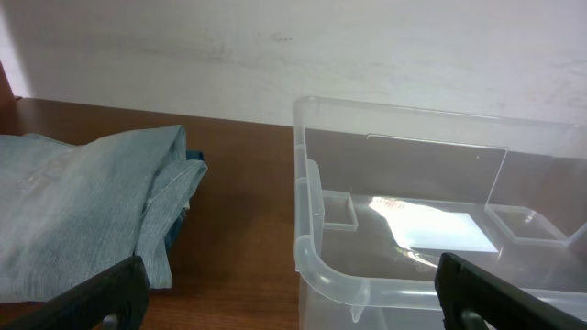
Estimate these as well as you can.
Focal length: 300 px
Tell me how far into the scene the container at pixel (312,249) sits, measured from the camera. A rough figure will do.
about 15cm
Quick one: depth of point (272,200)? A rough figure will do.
about 41cm
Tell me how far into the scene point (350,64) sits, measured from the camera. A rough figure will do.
about 57cm
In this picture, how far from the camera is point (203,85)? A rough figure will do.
about 59cm
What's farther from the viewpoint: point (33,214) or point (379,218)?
point (379,218)
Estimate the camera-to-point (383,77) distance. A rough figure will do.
about 58cm
